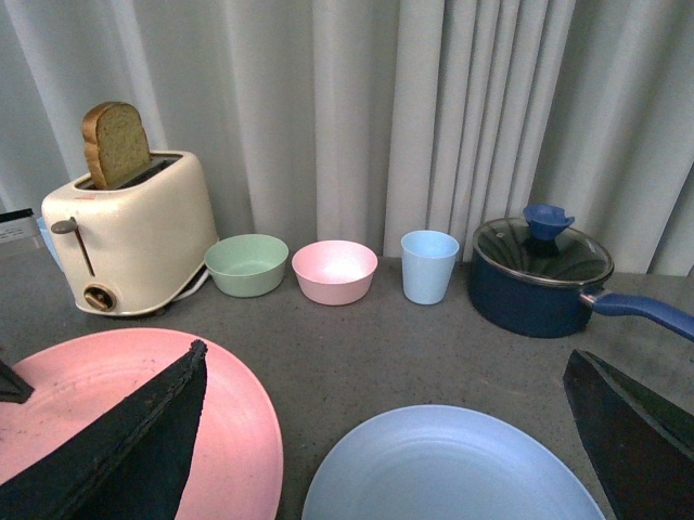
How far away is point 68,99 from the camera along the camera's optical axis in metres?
0.61

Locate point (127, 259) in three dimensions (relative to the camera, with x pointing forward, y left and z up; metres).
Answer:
(0.491, 0.251, 0.007)

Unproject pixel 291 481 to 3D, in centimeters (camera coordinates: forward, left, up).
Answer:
(36.0, 4.7, -18.2)

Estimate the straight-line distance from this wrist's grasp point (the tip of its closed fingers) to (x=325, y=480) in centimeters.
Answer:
27.9

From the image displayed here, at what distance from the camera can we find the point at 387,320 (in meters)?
0.55

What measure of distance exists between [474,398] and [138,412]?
16.37 inches

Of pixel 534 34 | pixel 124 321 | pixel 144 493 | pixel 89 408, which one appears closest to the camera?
pixel 144 493

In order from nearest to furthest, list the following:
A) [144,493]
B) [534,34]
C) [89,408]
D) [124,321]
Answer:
[144,493], [89,408], [534,34], [124,321]

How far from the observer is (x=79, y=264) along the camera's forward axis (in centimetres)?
49.2

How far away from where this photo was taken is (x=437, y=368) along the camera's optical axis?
475 mm

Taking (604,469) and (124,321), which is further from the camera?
(124,321)

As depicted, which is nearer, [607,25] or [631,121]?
[607,25]

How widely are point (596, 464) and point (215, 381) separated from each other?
36.1 cm

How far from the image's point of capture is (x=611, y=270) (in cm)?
49.5

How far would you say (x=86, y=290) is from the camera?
50.5 cm

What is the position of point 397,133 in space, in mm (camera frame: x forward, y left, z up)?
(580, -67, 177)

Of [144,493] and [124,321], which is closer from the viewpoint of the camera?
[144,493]

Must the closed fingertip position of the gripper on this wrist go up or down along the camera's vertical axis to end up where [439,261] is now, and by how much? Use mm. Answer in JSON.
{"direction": "up", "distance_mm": 27}

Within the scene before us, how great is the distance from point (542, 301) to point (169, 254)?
1.492ft

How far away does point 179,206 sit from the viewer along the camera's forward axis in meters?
0.56

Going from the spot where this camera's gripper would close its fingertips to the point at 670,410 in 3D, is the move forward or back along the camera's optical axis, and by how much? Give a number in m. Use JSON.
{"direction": "back", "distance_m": 0.023}

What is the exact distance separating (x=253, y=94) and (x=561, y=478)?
548 mm

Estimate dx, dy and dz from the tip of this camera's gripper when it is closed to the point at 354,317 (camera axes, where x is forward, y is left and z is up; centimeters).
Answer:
(44.9, -0.1, -4.4)

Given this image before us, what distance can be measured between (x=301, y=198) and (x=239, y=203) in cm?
11.0

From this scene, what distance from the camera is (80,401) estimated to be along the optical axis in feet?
1.26

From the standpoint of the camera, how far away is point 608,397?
8.5cm

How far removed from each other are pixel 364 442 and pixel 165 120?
0.51m
